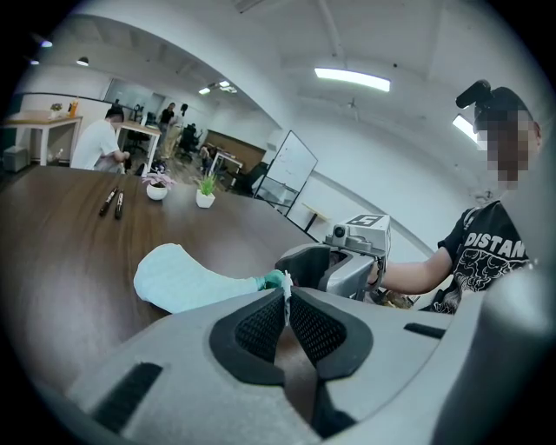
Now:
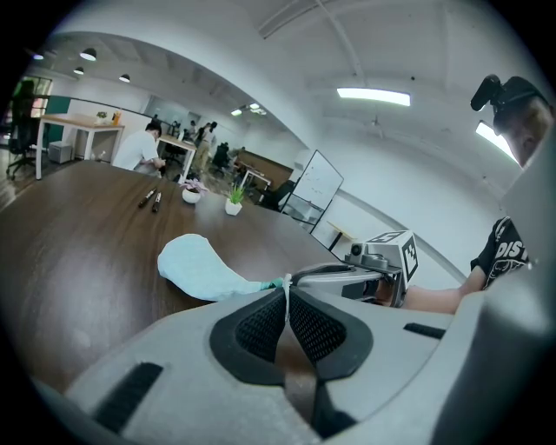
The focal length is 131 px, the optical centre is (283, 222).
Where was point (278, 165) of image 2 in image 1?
[250, 146]
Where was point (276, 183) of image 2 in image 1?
[248, 166]
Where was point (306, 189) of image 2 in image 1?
[280, 171]
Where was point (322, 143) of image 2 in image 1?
[296, 123]
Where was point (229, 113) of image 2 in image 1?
[197, 92]
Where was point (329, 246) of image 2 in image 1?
[305, 227]
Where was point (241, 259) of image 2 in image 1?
[218, 254]
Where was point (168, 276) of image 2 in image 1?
[148, 299]
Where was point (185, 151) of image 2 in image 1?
[149, 137]
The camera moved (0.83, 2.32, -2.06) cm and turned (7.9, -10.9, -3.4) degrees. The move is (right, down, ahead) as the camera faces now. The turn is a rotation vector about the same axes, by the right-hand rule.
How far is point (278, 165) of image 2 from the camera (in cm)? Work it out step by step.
Same point in image 1: (250, 146)
Lens distortion: too large to triangulate
Depth by eye ≈ 441.0 cm
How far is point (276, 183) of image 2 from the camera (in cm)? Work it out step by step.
Same point in image 1: (248, 166)
Lens distortion: small
Corrected for the turn = (248, 166) rotated by (-7.9, 10.9, 3.4) degrees = (277, 186)
Parallax in y = 186 - 183 = 3 px, too small to triangulate
Depth by eye ≈ 436.3 cm
